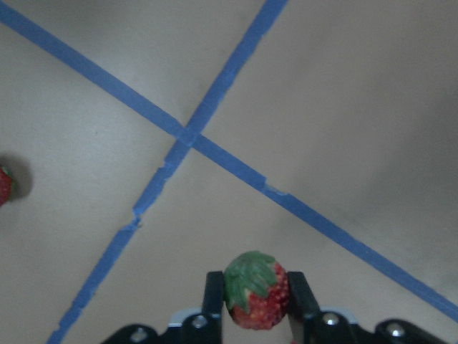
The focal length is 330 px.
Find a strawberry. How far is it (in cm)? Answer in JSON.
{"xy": [256, 290], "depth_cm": 13.4}
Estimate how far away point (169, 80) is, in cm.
18.8
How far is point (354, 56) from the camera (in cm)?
18.3
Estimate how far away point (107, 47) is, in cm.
18.4
